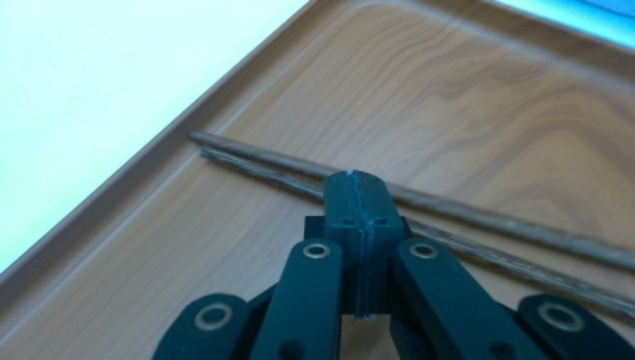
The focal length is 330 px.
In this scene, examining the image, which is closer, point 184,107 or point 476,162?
point 476,162

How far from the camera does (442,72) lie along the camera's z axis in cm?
14.3

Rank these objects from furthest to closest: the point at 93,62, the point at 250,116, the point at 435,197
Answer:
1. the point at 93,62
2. the point at 250,116
3. the point at 435,197

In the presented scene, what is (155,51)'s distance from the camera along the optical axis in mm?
164

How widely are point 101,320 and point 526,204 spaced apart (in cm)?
14.9

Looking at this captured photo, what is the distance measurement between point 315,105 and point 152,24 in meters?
0.108

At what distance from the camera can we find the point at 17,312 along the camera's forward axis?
10.6 cm

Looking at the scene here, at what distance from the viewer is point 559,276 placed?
10.2cm

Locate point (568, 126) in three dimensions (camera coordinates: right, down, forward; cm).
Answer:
(9.8, -2.1, 12.7)

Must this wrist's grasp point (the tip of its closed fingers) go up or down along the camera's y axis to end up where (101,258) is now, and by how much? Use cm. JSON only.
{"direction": "down", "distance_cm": 2.0}

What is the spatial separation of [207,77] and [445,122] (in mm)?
109

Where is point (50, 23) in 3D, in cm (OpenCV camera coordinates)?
(-14.9, -8.7, 18.0)

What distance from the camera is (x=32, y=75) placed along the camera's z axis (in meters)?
0.162

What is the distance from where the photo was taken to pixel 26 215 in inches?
5.01

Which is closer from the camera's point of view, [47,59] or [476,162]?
[476,162]

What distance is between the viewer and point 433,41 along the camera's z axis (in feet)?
0.497

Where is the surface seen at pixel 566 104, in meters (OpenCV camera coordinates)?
(0.101, -0.031, 0.131)

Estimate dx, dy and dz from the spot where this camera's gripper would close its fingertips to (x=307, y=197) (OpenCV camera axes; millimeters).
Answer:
(-13, -1, 7)

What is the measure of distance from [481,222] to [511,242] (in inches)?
0.44

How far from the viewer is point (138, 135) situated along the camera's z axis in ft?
0.463

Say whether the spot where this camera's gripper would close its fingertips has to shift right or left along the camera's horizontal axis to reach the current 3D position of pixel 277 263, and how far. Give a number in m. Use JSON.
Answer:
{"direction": "left", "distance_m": 0.023}

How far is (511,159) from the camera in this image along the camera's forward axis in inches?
4.78

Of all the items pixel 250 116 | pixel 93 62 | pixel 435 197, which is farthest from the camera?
pixel 93 62

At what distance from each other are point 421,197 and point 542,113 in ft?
0.212

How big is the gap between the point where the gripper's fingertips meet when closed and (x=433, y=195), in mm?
32

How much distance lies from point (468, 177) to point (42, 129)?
183 mm

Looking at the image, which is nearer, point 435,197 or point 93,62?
point 435,197
